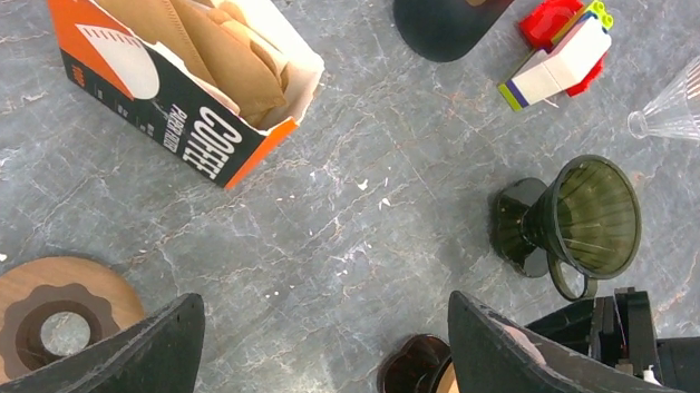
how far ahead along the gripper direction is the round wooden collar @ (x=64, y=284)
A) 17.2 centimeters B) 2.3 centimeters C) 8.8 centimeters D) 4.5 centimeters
C) 8.8 centimeters
